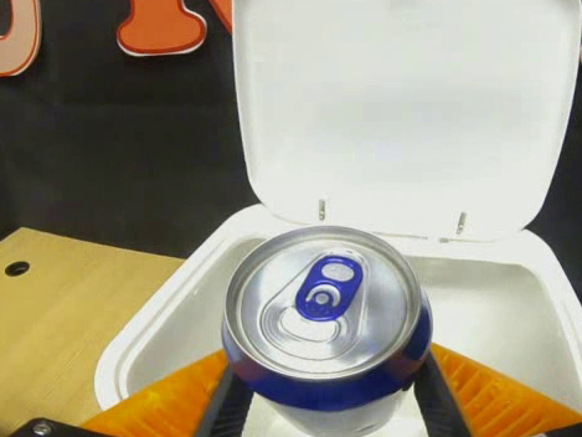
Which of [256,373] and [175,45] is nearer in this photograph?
[256,373]

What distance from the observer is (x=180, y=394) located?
113 mm

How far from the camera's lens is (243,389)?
12.9 centimetres

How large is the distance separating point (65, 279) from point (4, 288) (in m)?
0.146

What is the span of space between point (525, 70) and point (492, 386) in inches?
6.77

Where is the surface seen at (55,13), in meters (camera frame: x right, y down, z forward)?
(-0.320, -0.292, 0.384)

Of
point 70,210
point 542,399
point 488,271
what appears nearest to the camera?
point 542,399

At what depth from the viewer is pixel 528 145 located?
19.0cm

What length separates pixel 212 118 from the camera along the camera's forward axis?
0.452 m

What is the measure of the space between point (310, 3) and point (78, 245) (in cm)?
76.7

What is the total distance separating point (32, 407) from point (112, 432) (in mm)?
468

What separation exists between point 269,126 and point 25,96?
52.0cm

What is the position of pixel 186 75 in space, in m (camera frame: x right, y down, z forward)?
(-0.122, -0.182, 0.414)

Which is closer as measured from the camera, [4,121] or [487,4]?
[487,4]

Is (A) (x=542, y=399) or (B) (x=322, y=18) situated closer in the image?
(A) (x=542, y=399)

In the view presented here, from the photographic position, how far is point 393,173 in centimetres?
23.0

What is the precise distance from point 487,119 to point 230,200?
406 mm

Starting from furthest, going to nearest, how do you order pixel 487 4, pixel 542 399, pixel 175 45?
pixel 175 45
pixel 487 4
pixel 542 399

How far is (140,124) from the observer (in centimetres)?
48.7

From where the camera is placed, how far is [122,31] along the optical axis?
0.386m

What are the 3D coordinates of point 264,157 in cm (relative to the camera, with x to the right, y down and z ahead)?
(-1.7, -4.4, 24.8)

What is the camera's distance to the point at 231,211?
0.565 m

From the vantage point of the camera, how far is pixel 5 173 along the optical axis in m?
0.668
